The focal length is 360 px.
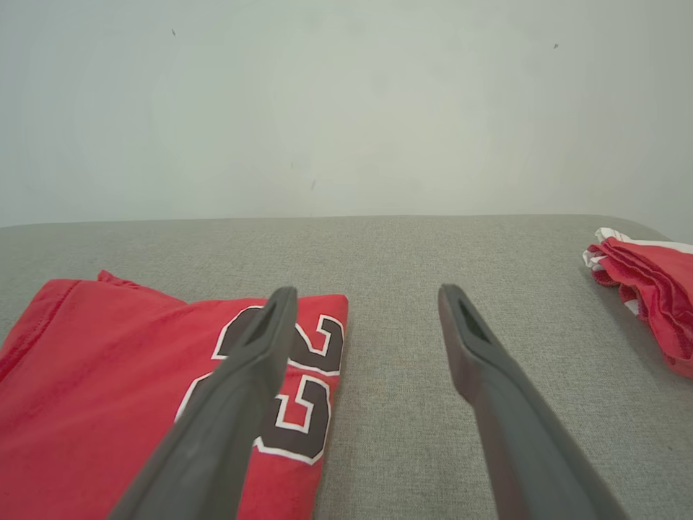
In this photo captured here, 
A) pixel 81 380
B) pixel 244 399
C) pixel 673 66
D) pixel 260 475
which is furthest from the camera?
pixel 673 66

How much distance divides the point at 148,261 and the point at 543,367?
381 millimetres

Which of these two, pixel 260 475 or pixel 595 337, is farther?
pixel 595 337

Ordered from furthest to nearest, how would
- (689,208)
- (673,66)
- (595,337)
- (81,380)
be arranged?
(689,208) → (673,66) → (595,337) → (81,380)

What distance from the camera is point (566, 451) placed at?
0.185 feet

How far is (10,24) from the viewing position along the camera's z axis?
0.599 meters

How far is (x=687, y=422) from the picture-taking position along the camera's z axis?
0.578 feet

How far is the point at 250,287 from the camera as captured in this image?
325 millimetres

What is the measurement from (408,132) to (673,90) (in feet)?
1.310

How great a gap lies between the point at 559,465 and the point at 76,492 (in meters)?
0.213

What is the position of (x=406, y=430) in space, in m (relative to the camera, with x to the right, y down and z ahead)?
(0.034, 0.097, 0.193)

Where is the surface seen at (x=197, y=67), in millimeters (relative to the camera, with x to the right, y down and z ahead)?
(-228, -296, 586)

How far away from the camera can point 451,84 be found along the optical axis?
0.537 m

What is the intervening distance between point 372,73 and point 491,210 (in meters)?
0.293

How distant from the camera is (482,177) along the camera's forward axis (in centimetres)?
58.7

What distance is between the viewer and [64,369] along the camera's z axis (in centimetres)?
21.5

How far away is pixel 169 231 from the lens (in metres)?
0.467

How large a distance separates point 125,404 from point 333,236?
267 mm

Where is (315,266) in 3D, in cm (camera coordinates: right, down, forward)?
(-3.0, 0.7, 35.0)

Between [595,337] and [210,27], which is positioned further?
[210,27]

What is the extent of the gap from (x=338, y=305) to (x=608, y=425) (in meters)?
0.178

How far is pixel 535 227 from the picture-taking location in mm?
410

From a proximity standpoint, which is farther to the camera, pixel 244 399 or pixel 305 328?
pixel 305 328
